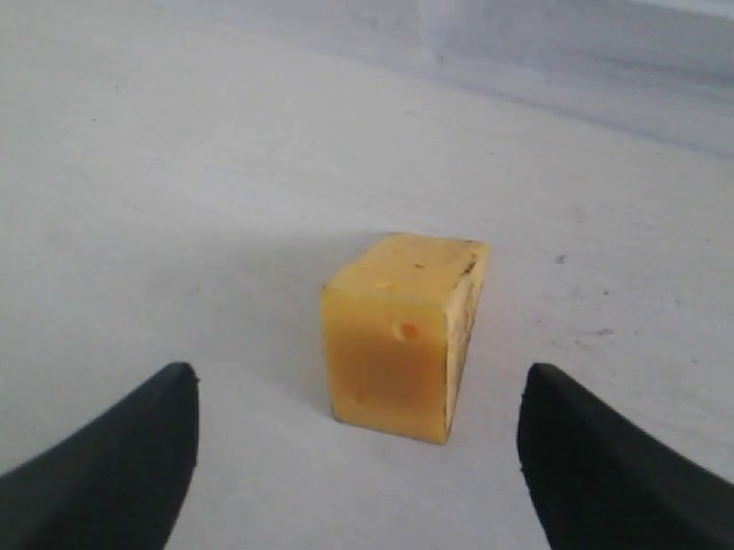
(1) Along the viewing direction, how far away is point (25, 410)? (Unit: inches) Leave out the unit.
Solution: 7.2
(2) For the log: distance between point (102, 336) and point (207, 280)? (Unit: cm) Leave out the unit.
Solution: 3.9
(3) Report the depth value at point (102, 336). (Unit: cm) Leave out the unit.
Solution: 19.6
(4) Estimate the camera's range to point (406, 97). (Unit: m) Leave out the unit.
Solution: 0.247
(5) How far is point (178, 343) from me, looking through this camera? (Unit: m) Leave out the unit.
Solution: 0.190
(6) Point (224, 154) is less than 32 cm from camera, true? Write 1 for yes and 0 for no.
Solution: 1
